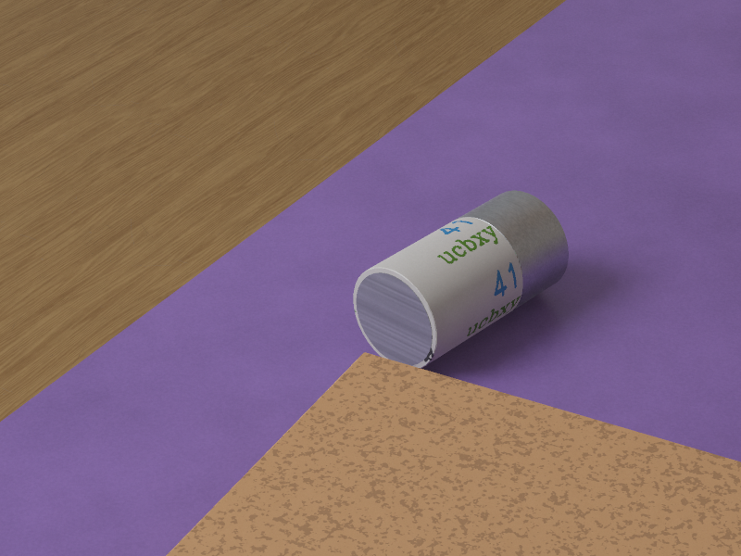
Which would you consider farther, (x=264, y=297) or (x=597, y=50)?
(x=597, y=50)

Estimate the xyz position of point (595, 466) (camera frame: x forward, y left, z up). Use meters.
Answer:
(0.371, -0.044, -0.037)

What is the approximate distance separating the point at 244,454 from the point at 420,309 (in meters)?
0.052

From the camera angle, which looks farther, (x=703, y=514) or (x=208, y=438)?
(x=208, y=438)

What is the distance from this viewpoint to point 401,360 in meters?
0.440

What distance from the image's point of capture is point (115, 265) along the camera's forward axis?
6.040 ft

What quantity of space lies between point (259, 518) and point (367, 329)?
95 mm

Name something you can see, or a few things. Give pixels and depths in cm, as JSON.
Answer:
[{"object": "battery", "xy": [460, 278], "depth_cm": 43.5}]

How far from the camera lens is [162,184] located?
1982mm

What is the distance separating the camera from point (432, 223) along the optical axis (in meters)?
0.501

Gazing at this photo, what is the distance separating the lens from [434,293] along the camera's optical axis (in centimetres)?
42.9

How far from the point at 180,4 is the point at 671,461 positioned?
6.824 ft

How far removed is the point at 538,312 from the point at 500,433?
3.42 inches

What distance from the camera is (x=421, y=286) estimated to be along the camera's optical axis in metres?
0.428

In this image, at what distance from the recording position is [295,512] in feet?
1.178

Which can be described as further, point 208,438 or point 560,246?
point 560,246

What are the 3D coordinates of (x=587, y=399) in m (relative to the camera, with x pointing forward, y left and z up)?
(0.431, -0.050, -0.028)

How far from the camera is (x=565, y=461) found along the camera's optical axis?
373 millimetres
